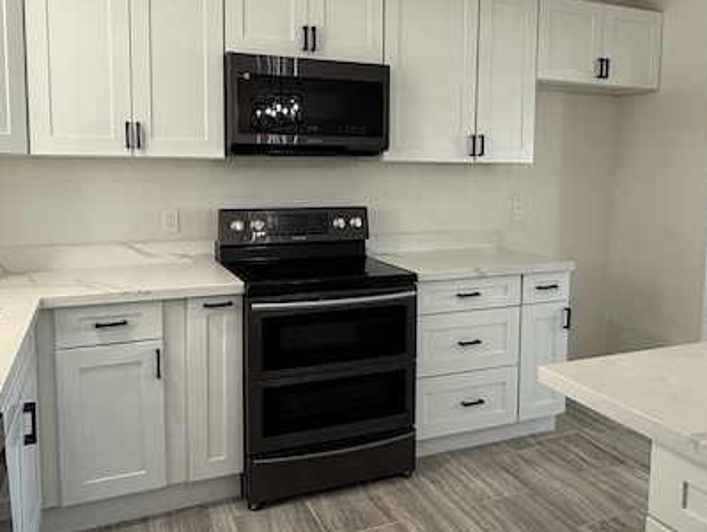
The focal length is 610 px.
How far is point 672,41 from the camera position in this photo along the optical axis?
134 inches

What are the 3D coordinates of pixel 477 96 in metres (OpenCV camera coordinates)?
(0.63, -0.87, 3.03)

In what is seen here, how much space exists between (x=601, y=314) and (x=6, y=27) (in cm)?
362

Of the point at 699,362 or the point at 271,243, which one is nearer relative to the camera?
the point at 699,362

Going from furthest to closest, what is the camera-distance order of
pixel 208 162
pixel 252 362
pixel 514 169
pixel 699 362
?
pixel 514 169 → pixel 208 162 → pixel 252 362 → pixel 699 362

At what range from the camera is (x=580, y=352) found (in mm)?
3963

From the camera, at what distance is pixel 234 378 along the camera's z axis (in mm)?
2470

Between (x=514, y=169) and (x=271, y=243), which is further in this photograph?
(x=514, y=169)

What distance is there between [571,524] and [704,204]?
75.5 inches

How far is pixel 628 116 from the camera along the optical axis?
3.76 metres

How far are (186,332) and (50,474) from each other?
674 millimetres

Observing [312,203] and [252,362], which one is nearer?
[252,362]

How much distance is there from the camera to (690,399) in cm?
122

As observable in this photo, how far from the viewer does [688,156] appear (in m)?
3.37

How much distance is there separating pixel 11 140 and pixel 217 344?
1.08 metres

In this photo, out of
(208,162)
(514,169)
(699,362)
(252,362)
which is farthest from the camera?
(514,169)

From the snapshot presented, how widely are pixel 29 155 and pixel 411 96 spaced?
169 cm

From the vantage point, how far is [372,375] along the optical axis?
264 cm

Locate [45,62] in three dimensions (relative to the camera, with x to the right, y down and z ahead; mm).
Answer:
(-1177, -778, 2290)

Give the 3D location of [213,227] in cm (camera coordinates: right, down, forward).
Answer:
(-67, -19, 292)

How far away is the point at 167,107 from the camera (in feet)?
8.17

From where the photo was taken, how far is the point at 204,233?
2909 mm

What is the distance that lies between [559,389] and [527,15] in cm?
237
